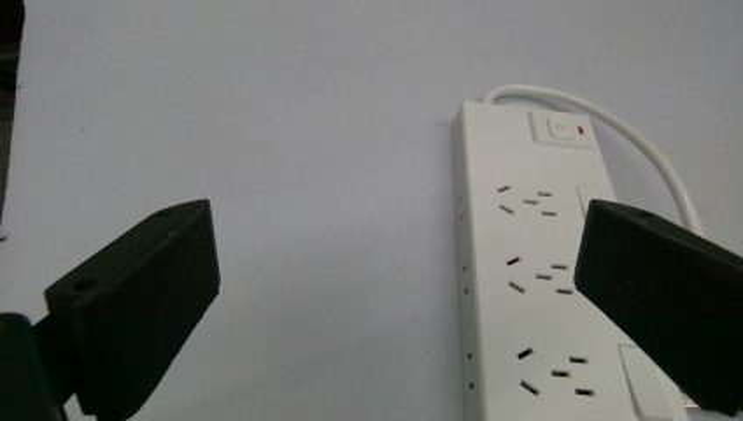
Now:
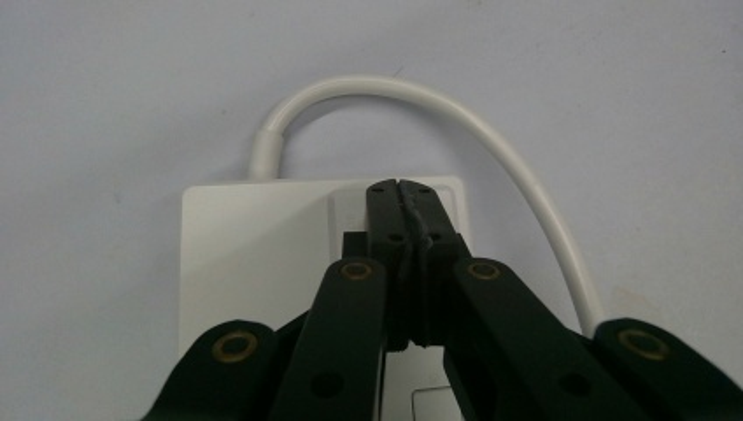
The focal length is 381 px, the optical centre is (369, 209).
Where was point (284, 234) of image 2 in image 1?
[509, 122]
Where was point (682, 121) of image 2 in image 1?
[702, 130]
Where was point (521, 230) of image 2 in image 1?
[615, 161]
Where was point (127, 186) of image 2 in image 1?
[415, 115]
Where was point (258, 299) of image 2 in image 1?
[500, 142]
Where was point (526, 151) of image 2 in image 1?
[613, 130]
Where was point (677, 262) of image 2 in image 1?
[711, 189]
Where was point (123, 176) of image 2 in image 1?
[413, 111]
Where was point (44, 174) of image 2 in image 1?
[378, 105]
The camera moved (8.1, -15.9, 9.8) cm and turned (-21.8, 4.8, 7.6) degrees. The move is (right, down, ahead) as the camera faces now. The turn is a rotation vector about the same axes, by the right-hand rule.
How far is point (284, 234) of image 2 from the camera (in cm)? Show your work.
In image 1: (509, 122)
Lens distortion: small
Without the rotation = (509, 122) rotated by (21.8, -4.8, -7.6) degrees = (471, -69)
Shift in y = -69 - 234 = -303 px
Pixels from centre = -69 - 209 = -278 px
Depth = (focal length * move down - pixels from centre * move ahead) / shift = (381 * (-15.9) - (-278) * 9.8) / (-303) = (-6057.9 - (-2724.4)) / (-303) = -3333.5 / (-303) = 11.0 cm
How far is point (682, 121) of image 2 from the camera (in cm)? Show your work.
In image 1: (702, 130)
Lens distortion: small
Without the rotation = (702, 130) rotated by (21.8, -4.8, -7.6) degrees = (681, -81)
Shift in y = -81 - 121 = -202 px
Pixels from centre = -81 - 209 = -290 px
Depth = (focal length * move down - pixels from centre * move ahead) / shift = (381 * (-15.9) - (-290) * 9.8) / (-202) = (-6057.9 - (-2842)) / (-202) = -3215.9 / (-202) = 15.9 cm
